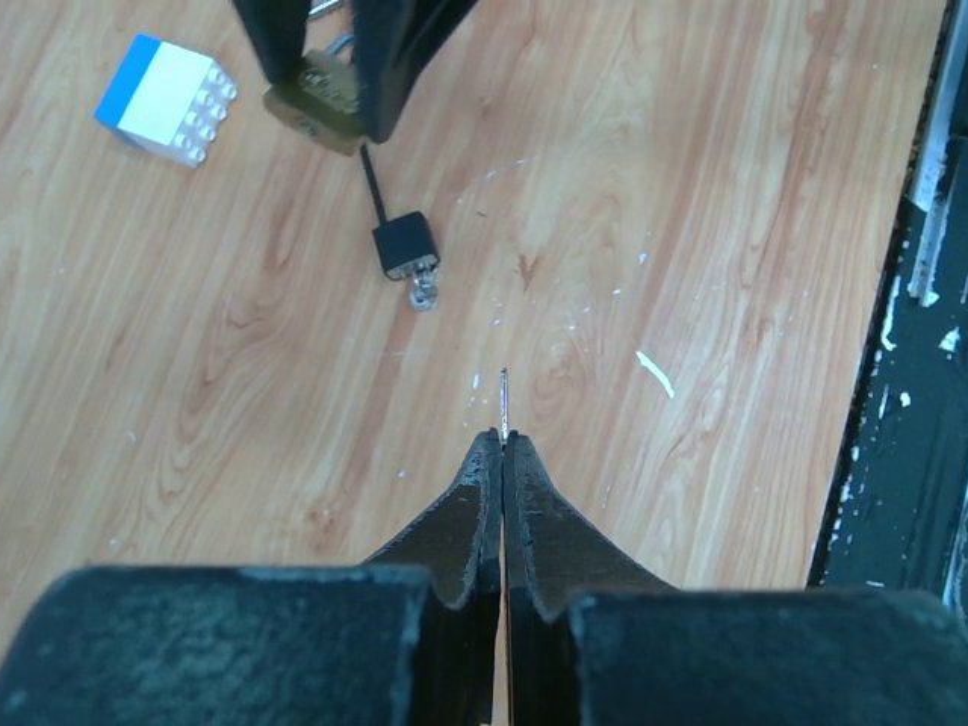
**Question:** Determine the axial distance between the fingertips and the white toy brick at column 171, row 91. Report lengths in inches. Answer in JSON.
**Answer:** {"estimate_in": 12.3}

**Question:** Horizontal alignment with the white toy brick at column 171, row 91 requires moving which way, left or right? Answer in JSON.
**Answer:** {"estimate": "left"}

